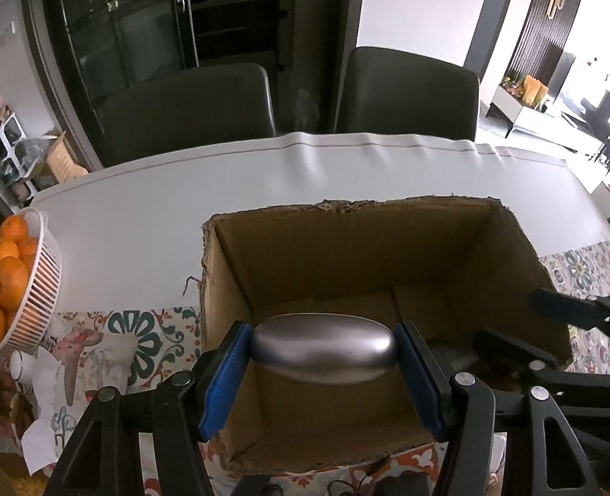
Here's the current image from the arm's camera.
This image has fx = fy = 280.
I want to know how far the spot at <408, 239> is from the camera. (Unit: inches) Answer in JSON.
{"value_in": 8.3}

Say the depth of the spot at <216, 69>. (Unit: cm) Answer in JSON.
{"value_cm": 40.7}

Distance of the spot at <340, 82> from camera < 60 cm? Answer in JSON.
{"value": false}

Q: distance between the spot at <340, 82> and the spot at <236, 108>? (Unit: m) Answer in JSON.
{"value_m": 0.900}

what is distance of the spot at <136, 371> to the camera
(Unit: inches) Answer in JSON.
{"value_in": 9.6}

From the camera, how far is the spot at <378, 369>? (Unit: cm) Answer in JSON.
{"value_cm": 9.4}

